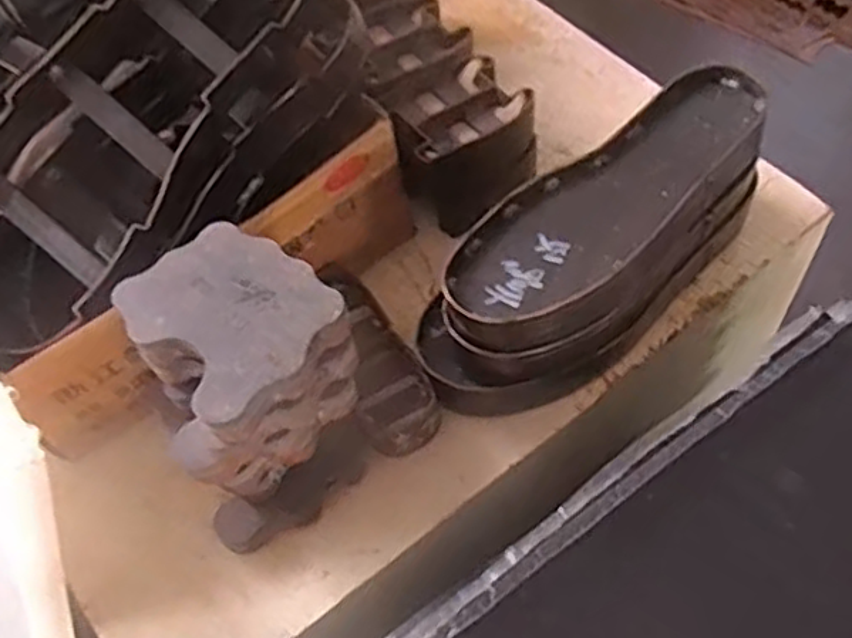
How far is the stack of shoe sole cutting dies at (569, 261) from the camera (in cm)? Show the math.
Endpoints: (436, 387), (766, 93)
Actual span ~ 28.6 cm
Span in the image = sqrt((766 - 436)**2 + (387 - 93)**2) = 442 px
Focal length ~ 810 px
Distance = focal length * actual span / span in the image = 810 * 28.6 / 442 = 52.4 cm
